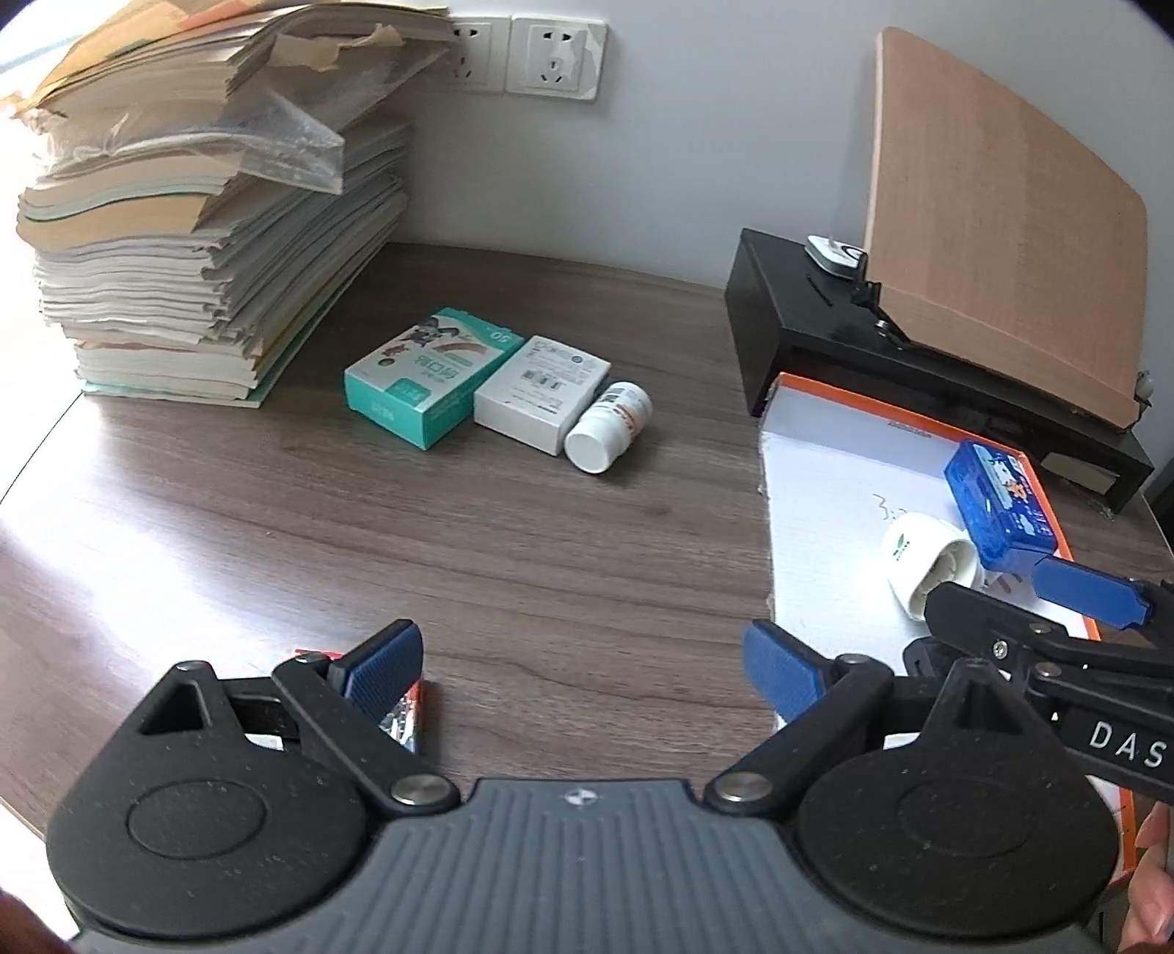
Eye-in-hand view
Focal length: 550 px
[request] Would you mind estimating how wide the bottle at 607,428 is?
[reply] ~0.033 meters
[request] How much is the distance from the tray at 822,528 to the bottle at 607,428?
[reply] ~0.147 meters
